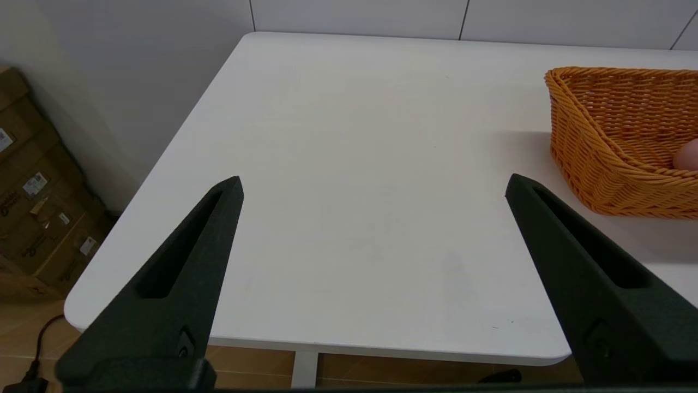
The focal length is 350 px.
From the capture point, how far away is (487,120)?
49.6 cm

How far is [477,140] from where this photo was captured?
461mm

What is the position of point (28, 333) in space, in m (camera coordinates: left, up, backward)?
(0.881, -0.356, -0.943)

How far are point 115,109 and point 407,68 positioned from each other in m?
0.684

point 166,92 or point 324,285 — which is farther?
point 166,92

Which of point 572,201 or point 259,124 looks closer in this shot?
point 572,201

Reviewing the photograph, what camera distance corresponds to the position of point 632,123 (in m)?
0.449

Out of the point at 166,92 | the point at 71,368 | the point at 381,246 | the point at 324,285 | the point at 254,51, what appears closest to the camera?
the point at 71,368

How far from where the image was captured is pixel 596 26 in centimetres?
66.9

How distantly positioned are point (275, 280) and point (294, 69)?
0.390 metres

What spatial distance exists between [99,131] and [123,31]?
0.299 m

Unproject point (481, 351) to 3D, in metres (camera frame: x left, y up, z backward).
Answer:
(-0.099, -0.116, -0.272)

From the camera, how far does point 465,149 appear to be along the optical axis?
1.467ft

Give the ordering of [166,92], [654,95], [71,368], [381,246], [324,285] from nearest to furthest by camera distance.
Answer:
[71,368], [324,285], [381,246], [654,95], [166,92]

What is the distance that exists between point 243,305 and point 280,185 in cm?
14.4

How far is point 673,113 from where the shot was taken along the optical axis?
0.441 metres

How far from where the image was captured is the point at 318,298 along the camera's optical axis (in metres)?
0.296

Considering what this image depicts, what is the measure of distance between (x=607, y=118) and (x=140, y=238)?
0.556 metres

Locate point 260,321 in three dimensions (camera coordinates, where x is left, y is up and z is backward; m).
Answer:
(0.075, -0.096, -0.280)

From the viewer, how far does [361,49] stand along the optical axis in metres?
0.638

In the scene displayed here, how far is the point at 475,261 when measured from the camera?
1.078 feet

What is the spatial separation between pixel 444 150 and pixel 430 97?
0.416ft
